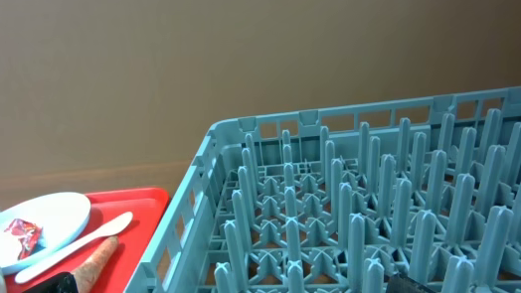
Starting at the middle of the photo, does the path to the red tray at column 145, row 201 head towards or away from the right border? Answer: away from
Which side of the red tray at column 145, row 201 would you tap to send it away from the middle of the picture, right or left? Answer: right
Starting from the centre of the picture, which direction leads toward the orange-brown stick at column 87, row 271, left or right? Answer: left
The orange-brown stick at column 87, row 271 never gets reached by a sideways scan starting at the image centre if the scan goes which way, right or left? Answer: right
